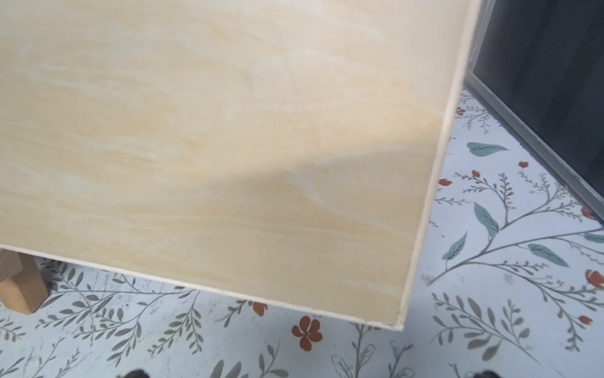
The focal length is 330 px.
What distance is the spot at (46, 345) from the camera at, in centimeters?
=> 17.8cm
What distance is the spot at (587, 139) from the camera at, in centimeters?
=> 28.6cm
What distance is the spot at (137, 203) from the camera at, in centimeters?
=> 13.3cm
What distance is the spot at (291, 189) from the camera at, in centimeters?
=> 11.8cm
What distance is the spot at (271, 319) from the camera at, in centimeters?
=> 18.1cm
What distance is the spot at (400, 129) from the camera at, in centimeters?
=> 10.2cm
